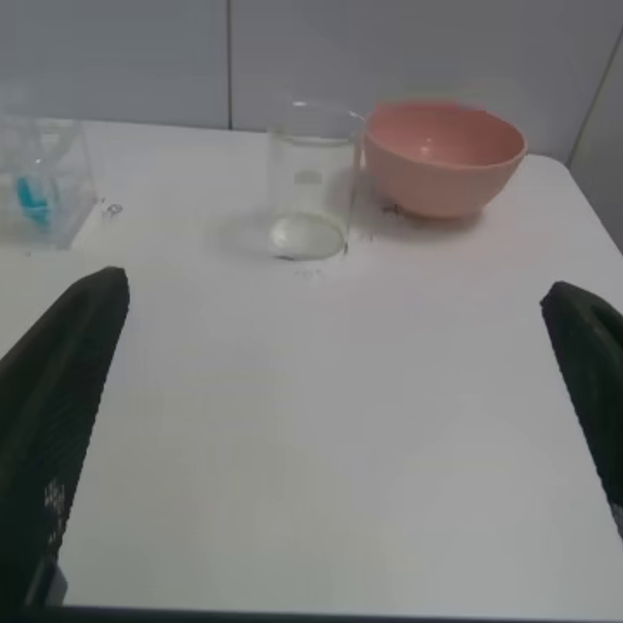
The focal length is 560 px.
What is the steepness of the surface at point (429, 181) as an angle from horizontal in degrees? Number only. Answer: 71
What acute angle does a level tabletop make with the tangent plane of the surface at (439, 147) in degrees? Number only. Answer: 54
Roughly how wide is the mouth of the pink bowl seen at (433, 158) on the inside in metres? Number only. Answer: 0.141
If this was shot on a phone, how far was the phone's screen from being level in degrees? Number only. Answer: 49
